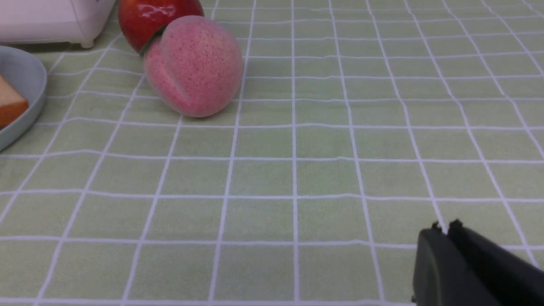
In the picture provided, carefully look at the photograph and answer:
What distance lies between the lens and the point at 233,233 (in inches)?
10.43

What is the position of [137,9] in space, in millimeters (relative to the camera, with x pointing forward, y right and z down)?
(377, -119, -127)

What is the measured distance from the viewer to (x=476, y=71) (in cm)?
40.0

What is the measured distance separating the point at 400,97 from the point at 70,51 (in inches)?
13.34

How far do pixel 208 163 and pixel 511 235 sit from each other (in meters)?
0.209

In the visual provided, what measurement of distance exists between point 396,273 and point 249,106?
0.635 feet

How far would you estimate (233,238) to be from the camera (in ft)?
0.859

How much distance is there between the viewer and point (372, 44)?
1.470ft

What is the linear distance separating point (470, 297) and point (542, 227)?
0.227 meters

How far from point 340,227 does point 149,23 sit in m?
0.250

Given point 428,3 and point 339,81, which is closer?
point 339,81

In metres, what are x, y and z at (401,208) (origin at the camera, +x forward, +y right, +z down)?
(0.276, 0.086, 0.037)

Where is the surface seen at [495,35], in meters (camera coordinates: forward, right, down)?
(0.452, 0.242, -0.127)

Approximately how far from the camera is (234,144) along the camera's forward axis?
1.087ft

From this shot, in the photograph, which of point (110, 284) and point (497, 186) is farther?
point (497, 186)

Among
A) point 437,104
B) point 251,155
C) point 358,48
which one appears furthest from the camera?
point 358,48

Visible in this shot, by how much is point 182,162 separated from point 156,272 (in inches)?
3.69

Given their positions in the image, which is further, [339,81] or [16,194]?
[339,81]

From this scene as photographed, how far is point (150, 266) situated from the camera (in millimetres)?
249

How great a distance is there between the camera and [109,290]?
0.238 metres

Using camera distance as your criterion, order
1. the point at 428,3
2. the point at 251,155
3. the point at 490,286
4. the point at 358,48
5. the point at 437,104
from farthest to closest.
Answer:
the point at 428,3, the point at 358,48, the point at 437,104, the point at 251,155, the point at 490,286

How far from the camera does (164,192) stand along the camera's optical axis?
29.3 centimetres

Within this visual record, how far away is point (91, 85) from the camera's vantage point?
394 millimetres
